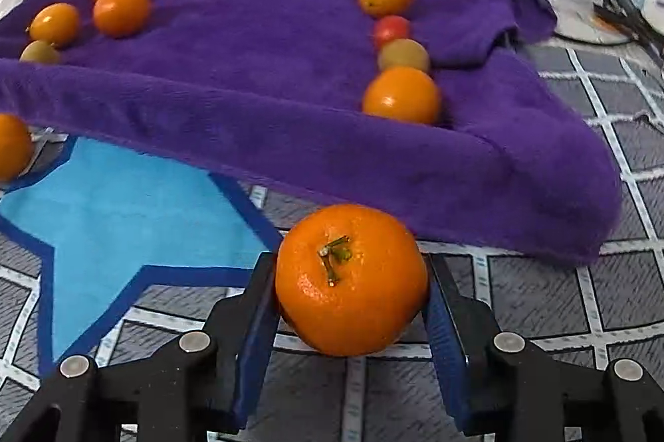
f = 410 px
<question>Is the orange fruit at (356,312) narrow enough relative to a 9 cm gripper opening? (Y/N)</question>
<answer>Y</answer>
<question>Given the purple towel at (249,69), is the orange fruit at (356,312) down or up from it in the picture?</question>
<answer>down</answer>
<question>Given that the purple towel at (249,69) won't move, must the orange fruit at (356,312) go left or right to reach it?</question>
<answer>left</answer>
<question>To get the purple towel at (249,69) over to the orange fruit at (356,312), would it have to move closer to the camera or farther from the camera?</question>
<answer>closer</answer>
